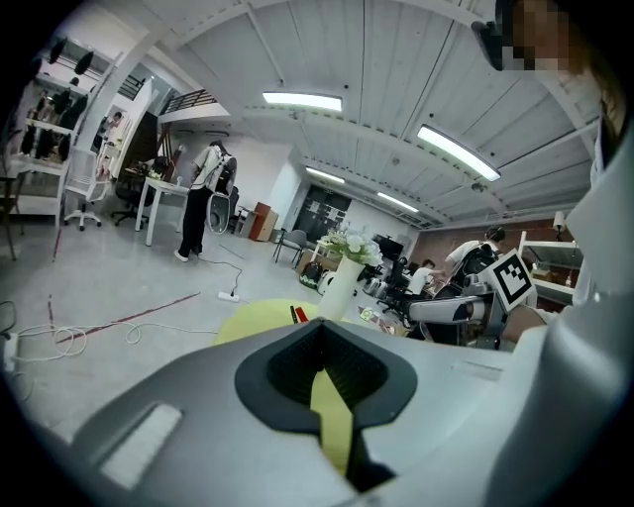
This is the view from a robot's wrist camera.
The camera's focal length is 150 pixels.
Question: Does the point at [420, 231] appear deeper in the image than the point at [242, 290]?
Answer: yes

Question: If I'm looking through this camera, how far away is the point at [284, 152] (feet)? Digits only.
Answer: 11.7

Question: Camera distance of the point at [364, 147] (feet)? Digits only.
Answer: 8.6

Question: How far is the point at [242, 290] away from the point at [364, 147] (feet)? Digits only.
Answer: 10.9

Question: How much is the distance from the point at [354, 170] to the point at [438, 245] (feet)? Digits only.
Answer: 10.9

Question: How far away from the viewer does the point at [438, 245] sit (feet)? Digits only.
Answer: 12.4

